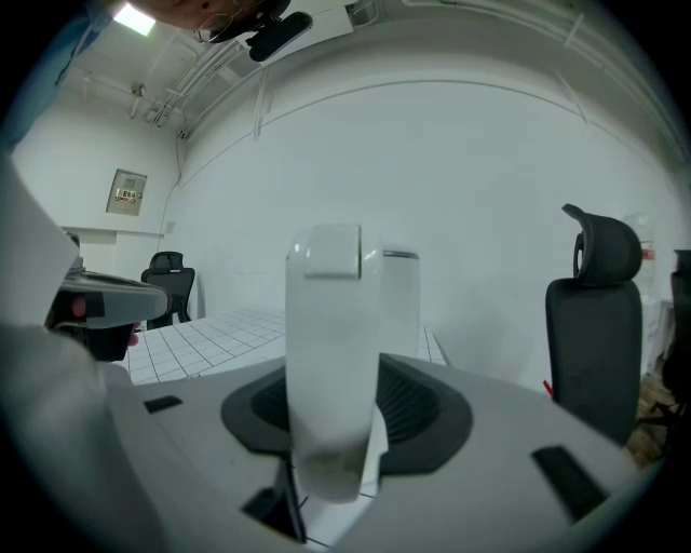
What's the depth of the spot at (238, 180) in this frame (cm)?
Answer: 93.1 centimetres
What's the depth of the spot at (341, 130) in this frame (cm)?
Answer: 68.3 centimetres
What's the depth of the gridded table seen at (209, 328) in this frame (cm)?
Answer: 51.2 centimetres
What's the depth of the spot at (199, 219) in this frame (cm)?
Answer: 112.6 centimetres
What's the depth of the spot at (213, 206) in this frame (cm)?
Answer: 104.0 centimetres
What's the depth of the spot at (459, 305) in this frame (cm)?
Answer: 57.5 centimetres
